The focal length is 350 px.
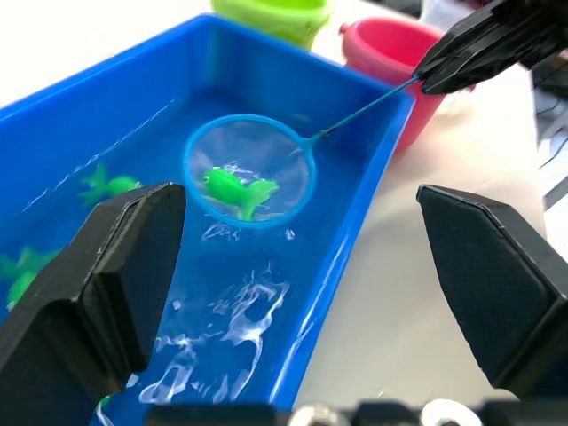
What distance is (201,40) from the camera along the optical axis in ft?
0.96

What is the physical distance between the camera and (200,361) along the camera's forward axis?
0.18 metres

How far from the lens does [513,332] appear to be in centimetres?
6.4

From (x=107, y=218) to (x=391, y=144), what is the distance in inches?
7.36

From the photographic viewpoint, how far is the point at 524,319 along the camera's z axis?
0.06m

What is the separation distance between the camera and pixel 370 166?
206 mm

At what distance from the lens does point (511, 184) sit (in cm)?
36.9

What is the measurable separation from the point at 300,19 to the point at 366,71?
8.4 cm

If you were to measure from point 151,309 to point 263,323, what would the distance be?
0.436 feet

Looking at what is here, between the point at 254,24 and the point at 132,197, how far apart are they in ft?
0.96

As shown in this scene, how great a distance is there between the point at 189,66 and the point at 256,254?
181 millimetres

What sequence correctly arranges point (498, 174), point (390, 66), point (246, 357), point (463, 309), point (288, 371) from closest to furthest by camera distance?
1. point (463, 309)
2. point (288, 371)
3. point (246, 357)
4. point (390, 66)
5. point (498, 174)

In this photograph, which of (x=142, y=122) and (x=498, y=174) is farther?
(x=498, y=174)

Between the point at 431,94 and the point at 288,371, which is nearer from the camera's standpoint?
the point at 288,371

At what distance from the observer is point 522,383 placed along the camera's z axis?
65 millimetres

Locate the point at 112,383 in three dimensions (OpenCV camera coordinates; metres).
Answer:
(-0.032, 0.032, 0.065)

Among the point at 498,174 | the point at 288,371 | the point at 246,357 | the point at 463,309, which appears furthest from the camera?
the point at 498,174

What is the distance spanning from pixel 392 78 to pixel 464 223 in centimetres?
22.2

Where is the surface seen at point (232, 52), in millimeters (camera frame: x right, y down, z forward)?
(-45, -138, 303)

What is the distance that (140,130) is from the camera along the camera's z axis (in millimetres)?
267

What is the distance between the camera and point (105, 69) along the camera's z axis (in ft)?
0.71

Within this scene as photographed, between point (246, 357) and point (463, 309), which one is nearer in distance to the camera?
point (463, 309)

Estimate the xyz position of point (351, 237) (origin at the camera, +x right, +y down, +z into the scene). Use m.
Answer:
(0.034, 0.013, 0.177)
